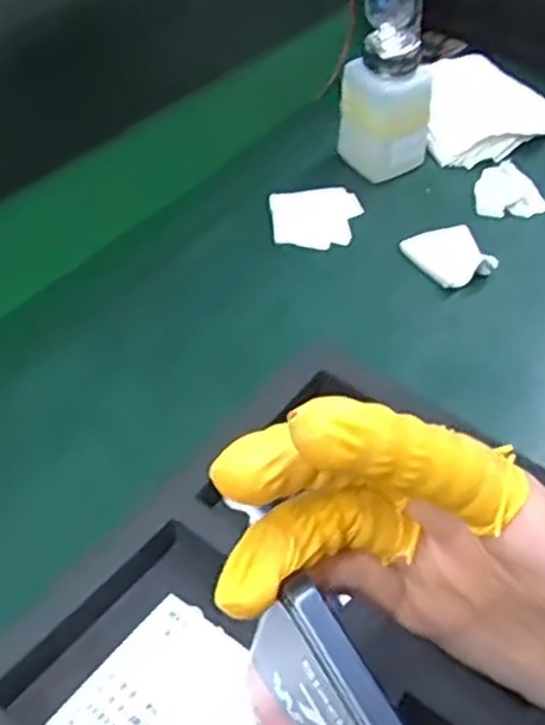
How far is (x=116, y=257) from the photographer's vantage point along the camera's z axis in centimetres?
52.9

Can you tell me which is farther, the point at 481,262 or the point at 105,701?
the point at 481,262

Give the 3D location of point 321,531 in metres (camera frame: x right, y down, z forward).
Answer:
(0.013, 0.044, 0.214)

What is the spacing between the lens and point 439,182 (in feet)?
2.004

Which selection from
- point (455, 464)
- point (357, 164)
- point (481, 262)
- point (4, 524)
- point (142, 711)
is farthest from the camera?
point (357, 164)

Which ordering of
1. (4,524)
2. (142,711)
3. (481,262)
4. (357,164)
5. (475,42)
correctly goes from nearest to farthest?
(142,711) → (4,524) → (481,262) → (357,164) → (475,42)

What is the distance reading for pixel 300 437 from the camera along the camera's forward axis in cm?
18.3

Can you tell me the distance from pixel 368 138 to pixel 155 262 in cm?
17.8

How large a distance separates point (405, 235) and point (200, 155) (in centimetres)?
24.4

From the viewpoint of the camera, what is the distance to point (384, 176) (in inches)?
23.45

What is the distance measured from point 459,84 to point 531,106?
6.4 centimetres

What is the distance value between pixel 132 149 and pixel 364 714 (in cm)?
60.5

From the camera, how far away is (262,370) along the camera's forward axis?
1.512ft

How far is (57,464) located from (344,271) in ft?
0.706

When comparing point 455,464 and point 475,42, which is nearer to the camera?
point 455,464

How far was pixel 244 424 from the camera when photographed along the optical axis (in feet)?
1.473

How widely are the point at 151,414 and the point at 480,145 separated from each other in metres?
0.337

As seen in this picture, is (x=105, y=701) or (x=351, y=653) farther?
(x=105, y=701)

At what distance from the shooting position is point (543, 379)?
18.54 inches

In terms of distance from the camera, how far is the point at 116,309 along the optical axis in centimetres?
49.1

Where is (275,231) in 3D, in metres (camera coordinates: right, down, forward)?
(0.003, -0.092, 0.567)

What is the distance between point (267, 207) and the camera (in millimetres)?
582

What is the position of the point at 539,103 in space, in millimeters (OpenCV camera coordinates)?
(217, -210, 635)
